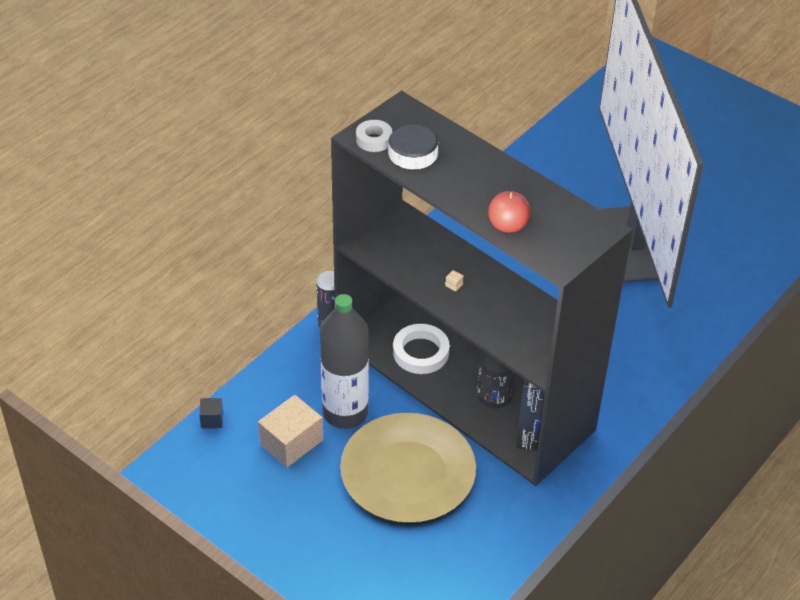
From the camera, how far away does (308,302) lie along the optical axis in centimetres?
386.9

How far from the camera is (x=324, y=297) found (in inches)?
114.56

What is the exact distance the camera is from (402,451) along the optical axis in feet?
9.133

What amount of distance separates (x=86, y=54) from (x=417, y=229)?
2.116 meters

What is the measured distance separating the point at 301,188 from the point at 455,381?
4.623 ft

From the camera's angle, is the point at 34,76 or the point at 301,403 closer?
the point at 301,403

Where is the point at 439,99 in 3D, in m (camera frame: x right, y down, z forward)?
(0.118, -0.601, 4.446)

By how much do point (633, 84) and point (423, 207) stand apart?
1.218 meters

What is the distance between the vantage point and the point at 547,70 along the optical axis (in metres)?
4.550

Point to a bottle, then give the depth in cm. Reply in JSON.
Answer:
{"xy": [344, 365], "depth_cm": 268.8}

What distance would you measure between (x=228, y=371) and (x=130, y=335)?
11.18 inches

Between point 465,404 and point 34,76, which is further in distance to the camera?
point 34,76

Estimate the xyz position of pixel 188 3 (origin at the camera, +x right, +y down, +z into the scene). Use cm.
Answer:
(-67.9, -95.1, 475.6)

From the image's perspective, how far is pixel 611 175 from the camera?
10.918 ft

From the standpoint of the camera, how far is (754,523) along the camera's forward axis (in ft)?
11.210

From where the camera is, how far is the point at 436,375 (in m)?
2.908

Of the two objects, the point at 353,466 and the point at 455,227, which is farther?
the point at 455,227

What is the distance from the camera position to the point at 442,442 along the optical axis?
279.1 cm
